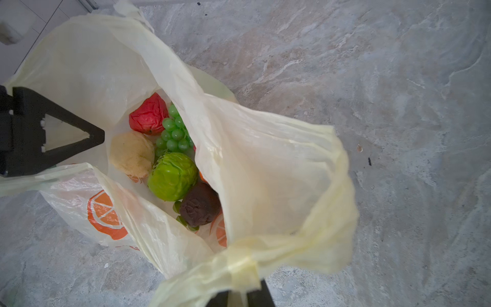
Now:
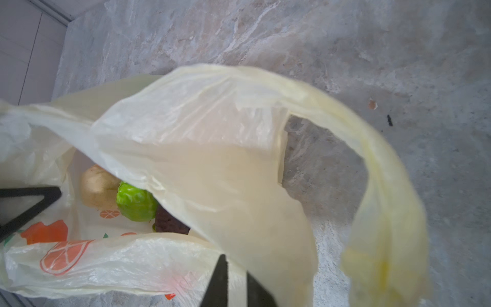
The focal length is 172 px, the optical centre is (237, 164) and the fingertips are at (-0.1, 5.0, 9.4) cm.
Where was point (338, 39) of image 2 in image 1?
[341, 99]
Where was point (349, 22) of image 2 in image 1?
[348, 90]
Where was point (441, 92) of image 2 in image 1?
[400, 150]
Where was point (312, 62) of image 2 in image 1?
[321, 109]
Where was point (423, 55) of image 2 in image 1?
[392, 124]
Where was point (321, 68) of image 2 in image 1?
[327, 115]
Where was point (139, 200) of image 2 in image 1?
[172, 183]
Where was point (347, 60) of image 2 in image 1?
[345, 114]
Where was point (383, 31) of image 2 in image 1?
[370, 102]
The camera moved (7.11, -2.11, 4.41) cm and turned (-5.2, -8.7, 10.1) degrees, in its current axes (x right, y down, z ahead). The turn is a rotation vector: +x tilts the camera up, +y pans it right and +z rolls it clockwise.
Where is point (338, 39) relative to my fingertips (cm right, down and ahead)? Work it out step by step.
Match in image 1: (341, 99)
Lens distortion: small
Without the rotation = (341, 99) rotated by (5.2, 8.7, -10.1) degrees = (369, 49)
Shift in x = 369 - 338 = 31 px
Pixels from centre = 369 - 237 = 132 px
Depth = (focal length * move right - pixels from centre * move ahead) / shift = (172 * 7.11 - 132 * 4.41) / 31 = (1222.92 - 582.12) / 31 = 640.8 / 31 = 20.7 cm
Right of the camera: about 12.3 cm
Down from the camera: about -14.2 cm
From the fingertips = (right, down, depth) - fingertips = (12.3, -14.2, 20.7) - (-0.1, 5.0, 9.4) = (12.4, -19.2, 11.3) cm
Between the fingers? no
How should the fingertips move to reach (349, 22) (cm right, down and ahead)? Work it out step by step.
Match in image 1: (348, 90)
Lens distortion: small, but non-square pixels can throw off triangulation
Depth: about 19.9 cm
Right of the camera: about 13.0 cm
Down from the camera: about -15.4 cm
From the fingertips = (right, down, depth) - fingertips = (13.0, -15.4, 19.9) - (-0.1, 5.0, 9.4) = (13.1, -20.4, 10.5) cm
Between the fingers? no
